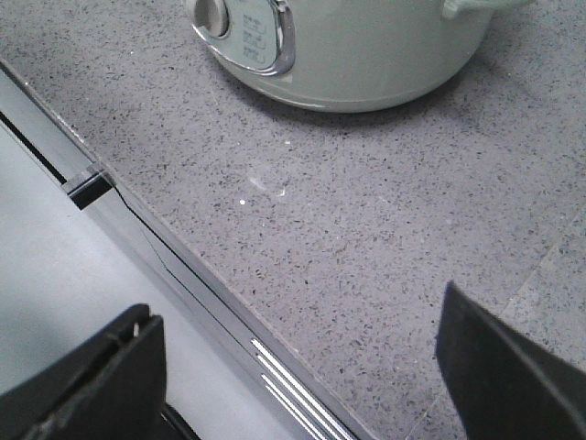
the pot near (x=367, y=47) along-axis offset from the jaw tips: 206 millimetres
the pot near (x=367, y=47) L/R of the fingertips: right
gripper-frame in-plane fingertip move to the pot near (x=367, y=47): right by 44 millimetres / up by 66 millimetres
